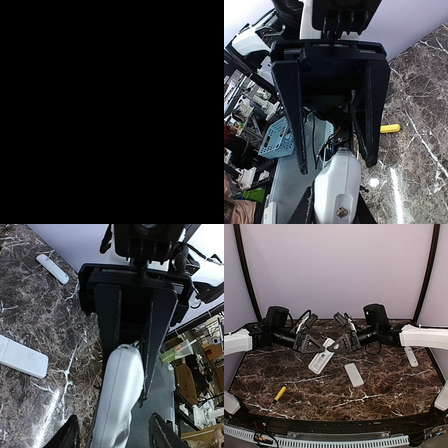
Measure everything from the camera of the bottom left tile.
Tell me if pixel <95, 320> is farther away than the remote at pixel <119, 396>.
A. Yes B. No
A
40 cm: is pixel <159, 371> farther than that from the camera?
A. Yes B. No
A
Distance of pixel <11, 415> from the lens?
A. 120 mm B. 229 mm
B
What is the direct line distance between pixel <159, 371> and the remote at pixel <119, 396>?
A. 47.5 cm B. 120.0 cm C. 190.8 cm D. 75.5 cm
D
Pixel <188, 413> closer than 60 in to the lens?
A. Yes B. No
A
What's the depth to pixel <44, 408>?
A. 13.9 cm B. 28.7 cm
B
